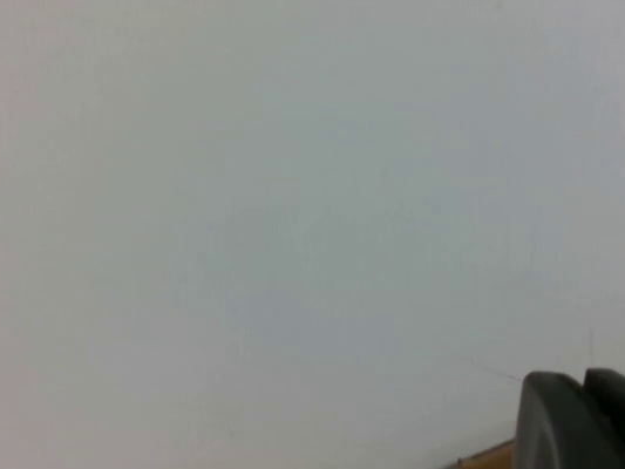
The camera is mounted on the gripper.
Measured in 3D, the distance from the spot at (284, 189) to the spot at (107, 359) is 15 centimetres.
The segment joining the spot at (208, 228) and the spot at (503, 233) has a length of 20 centimetres.
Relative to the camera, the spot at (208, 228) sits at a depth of 41 centimetres.
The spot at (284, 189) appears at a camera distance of 41 centimetres.
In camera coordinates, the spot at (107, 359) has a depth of 44 centimetres.
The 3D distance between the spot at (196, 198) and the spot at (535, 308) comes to 26 centimetres.
